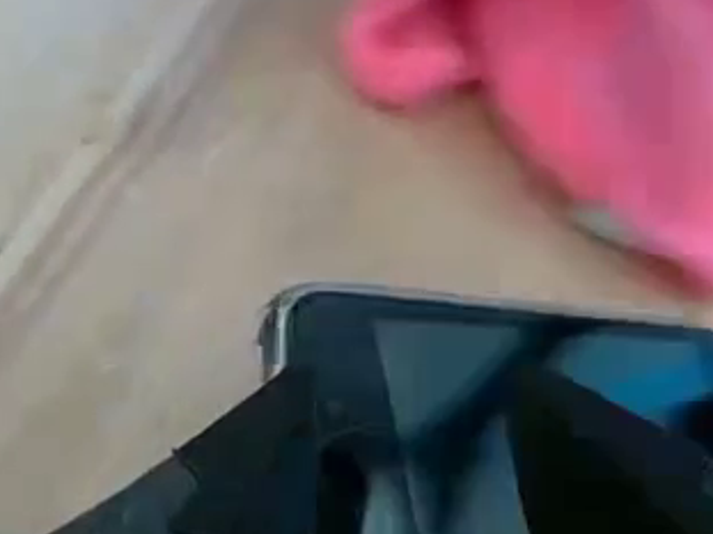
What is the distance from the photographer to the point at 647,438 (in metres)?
0.08

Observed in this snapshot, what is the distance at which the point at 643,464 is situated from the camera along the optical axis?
7.1 centimetres

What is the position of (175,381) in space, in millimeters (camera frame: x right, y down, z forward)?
(-48, 30, 194)

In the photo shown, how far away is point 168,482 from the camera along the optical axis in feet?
0.23

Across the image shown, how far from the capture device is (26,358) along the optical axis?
0.611ft

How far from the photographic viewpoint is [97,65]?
0.731 feet

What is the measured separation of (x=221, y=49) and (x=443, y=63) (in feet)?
0.24

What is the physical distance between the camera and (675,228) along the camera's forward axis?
240 millimetres

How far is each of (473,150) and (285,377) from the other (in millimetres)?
163

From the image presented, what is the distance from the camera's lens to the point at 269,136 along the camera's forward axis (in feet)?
0.75

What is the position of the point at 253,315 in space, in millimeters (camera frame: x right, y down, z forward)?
(-29, 13, 206)

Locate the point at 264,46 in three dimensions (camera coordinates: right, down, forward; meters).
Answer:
(-0.030, -0.072, 0.242)

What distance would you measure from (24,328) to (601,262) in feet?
0.58

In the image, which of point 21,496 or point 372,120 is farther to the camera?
point 372,120

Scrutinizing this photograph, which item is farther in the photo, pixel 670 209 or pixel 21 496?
pixel 670 209

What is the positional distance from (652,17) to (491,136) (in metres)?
0.06

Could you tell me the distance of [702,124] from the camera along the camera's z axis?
0.783 feet

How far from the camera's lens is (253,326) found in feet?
0.67

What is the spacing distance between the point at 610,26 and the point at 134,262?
16.3 cm

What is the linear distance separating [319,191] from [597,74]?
0.320 feet

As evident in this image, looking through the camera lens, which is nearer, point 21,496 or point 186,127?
point 21,496
